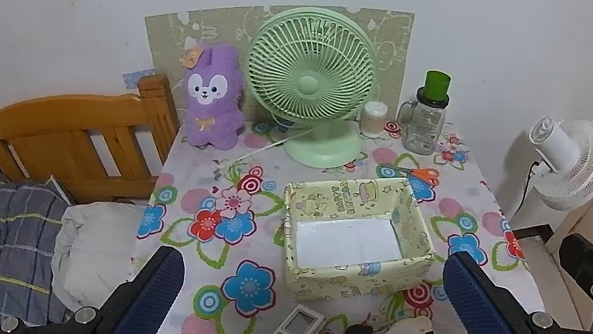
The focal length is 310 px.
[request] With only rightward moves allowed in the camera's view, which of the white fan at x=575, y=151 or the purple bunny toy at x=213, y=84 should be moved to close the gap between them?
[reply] the purple bunny toy
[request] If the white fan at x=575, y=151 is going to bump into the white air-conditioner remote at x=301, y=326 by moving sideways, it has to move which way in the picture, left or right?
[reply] left
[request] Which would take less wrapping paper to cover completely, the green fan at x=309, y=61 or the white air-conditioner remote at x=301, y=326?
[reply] the white air-conditioner remote
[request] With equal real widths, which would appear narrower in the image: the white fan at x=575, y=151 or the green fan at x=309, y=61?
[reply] the white fan
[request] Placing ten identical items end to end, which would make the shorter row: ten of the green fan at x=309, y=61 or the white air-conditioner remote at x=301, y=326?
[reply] the white air-conditioner remote
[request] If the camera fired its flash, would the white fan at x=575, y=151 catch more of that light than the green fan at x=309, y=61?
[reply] no
